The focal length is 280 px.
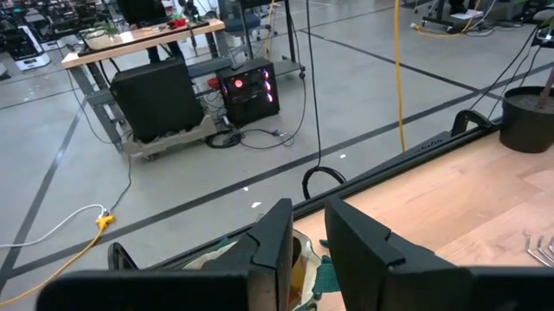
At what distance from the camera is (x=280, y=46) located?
393.9 centimetres

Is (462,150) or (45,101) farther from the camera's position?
(45,101)

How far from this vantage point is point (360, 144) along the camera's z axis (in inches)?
84.37

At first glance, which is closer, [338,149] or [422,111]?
[338,149]

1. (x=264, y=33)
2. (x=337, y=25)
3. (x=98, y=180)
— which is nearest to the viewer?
(x=98, y=180)

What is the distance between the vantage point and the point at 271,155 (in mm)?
2177

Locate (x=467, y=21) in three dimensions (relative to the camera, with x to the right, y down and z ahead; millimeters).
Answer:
(2666, -1944, 3917)

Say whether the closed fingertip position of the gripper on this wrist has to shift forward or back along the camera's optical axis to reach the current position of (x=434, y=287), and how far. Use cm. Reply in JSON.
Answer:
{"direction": "back", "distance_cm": 6.7}

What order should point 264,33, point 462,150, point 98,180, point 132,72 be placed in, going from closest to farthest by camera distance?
point 462,150, point 132,72, point 98,180, point 264,33

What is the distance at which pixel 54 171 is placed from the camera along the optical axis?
244.9cm

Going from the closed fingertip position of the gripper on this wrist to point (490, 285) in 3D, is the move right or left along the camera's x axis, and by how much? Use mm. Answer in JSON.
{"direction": "right", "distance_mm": 17}

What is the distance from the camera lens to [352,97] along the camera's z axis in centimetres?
281.5

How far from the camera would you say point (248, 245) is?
2.66 inches

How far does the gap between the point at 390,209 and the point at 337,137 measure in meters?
1.81

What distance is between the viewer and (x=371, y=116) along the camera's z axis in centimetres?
247.1

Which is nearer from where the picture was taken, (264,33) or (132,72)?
(132,72)

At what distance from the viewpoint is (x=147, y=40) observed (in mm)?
2074

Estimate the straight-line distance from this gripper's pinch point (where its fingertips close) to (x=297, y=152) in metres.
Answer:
2.06

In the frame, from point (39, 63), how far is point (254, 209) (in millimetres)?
5884

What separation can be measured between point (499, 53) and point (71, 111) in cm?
529.0

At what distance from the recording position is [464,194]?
0.50 metres

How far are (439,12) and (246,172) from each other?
4.19 meters

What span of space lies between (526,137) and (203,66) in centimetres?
231.4

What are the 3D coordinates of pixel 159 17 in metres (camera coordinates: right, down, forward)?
(-1.008, -1.189, 2.344)

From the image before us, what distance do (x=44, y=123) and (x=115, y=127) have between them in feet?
5.16

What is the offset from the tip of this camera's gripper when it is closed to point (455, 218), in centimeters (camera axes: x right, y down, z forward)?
(28.3, 8.0, 35.2)

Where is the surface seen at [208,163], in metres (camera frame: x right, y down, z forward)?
(-0.559, 0.042, 2.210)
